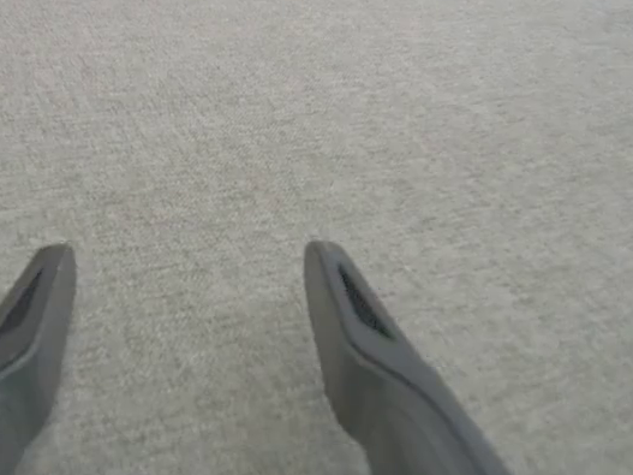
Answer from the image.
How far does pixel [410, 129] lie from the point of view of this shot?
About 17.0 cm.
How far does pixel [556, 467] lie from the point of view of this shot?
About 10.2 cm.
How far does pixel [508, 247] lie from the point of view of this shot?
About 13.9 cm.
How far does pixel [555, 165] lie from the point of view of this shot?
About 17.0 cm.
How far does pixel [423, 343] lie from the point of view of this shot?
About 11.3 cm.
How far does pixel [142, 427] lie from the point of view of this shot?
About 8.6 cm.
